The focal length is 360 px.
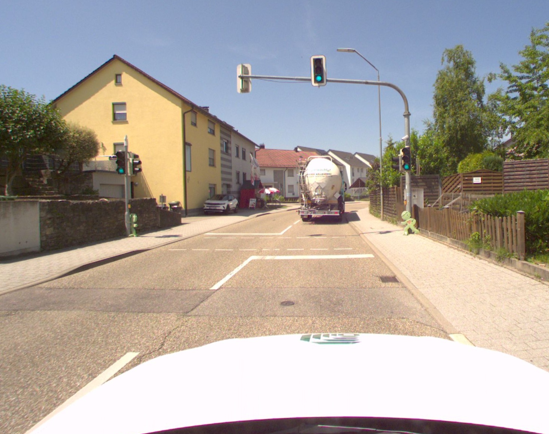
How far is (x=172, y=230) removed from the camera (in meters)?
16.7

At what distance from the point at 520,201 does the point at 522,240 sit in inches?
33.8

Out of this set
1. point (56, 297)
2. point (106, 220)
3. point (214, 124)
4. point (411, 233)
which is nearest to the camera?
point (56, 297)

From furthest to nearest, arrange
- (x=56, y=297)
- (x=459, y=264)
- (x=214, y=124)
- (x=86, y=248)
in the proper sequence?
(x=214, y=124) → (x=86, y=248) → (x=459, y=264) → (x=56, y=297)

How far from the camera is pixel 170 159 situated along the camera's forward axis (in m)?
25.5

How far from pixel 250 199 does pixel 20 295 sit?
102 ft

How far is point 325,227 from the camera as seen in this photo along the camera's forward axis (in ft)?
60.2

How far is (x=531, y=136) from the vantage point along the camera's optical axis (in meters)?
18.1

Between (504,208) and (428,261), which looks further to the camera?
(428,261)

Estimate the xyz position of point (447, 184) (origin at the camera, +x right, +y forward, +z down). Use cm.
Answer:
(806, 1581, -147)

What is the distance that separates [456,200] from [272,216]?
16356mm

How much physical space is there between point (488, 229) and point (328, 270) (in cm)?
345

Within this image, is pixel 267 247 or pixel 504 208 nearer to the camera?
pixel 504 208

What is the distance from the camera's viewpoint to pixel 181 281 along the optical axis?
280 inches

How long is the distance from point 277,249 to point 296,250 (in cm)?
57

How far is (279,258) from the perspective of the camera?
930cm

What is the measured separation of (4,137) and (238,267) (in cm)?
931

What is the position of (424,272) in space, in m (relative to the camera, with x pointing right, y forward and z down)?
(2.92, 6.74, 1.05)

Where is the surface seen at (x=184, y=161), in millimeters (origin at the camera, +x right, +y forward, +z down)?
(-5909, 25604, -3754)

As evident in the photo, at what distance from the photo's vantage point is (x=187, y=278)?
24.3ft

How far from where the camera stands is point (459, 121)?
20711 mm

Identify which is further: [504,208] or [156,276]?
[156,276]

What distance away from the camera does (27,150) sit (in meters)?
13.9
